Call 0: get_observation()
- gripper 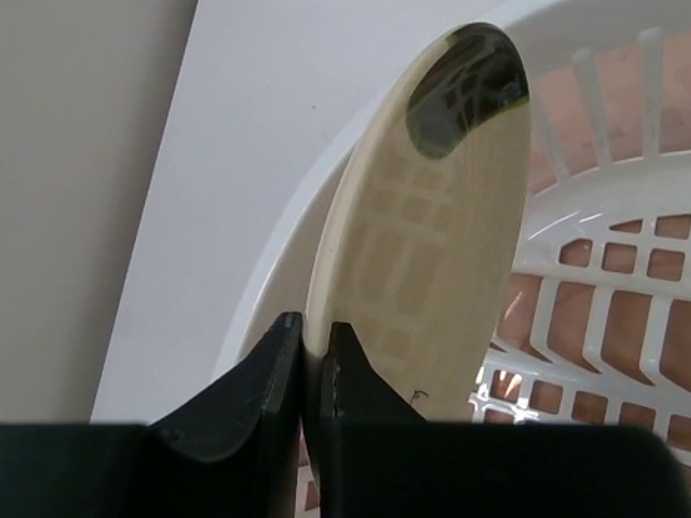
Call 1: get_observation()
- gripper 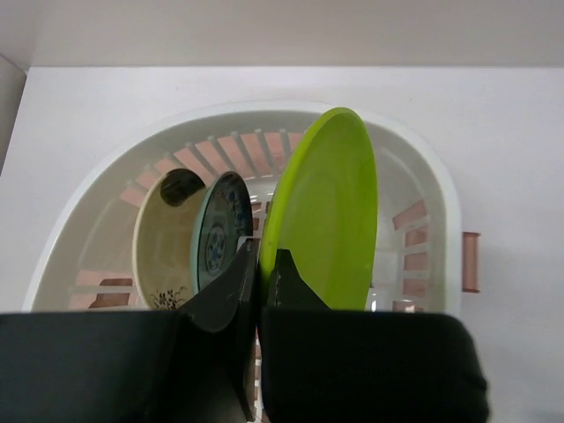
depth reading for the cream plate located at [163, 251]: 12.8 inches
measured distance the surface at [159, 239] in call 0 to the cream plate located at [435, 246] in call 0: 13.3 inches
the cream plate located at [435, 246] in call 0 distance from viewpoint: 7.3 inches
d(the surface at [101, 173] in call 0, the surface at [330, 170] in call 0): 13.2 inches
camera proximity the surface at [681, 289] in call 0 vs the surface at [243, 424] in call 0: the surface at [243, 424] in call 0
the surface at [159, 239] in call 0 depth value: 18.5 inches
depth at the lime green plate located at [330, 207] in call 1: 7.9 inches
